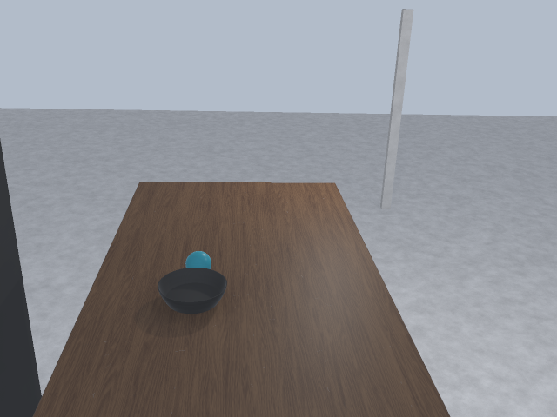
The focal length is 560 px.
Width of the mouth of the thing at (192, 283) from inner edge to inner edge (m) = 0.11
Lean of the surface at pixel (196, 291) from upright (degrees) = 90
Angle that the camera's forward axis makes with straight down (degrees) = 68
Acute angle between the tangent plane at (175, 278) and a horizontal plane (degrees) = 67
